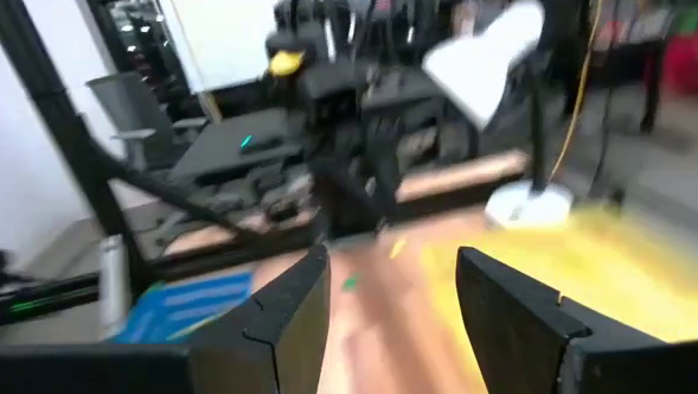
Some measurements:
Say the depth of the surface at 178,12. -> Around 8.5ft.
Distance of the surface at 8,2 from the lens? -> Roughly 1.6ft.
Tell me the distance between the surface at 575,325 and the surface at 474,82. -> approx 1.6ft
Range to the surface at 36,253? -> Approximately 8.6ft.
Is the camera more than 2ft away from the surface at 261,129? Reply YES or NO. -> YES
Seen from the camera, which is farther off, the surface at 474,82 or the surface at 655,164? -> My answer is the surface at 655,164.
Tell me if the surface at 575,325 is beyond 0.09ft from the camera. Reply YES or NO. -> YES
